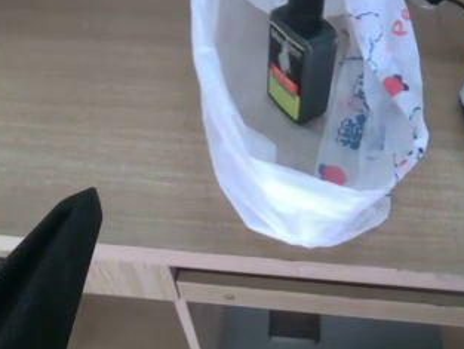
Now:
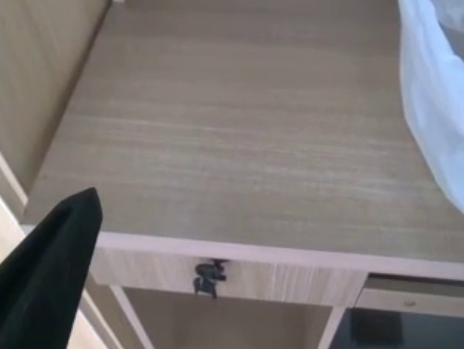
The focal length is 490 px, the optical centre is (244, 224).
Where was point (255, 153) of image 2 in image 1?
[56, 148]
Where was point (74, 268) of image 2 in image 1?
on the gripper
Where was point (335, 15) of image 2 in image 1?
[176, 12]
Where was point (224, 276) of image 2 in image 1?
hidden
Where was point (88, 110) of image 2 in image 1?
out of view
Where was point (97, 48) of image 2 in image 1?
out of view
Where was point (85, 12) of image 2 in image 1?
out of view
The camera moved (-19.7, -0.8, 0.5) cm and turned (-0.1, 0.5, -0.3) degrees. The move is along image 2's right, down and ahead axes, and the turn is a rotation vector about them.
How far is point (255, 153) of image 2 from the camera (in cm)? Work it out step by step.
Same point in image 1: (56, 148)
Lens distortion: small
Without the rotation = (56, 148) rotated by (0.1, -0.5, 0.3) degrees = (51, 146)
Disparity in x = 51 - 255 = -204 px
Pixels from centre = 51 - 244 = -193 px
Depth = (focal length * move right - pixels from centre * move ahead) / disparity = (490 * (-19.7) - (-193) * 0.5) / (-204) = (-9653 - (-96.5)) / (-204) = -9556.5 / (-204) = 46.8 cm
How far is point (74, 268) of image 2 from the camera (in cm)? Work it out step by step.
Same point in image 1: it moves with the camera, so can't triangulate
Depth: about 11.5 cm
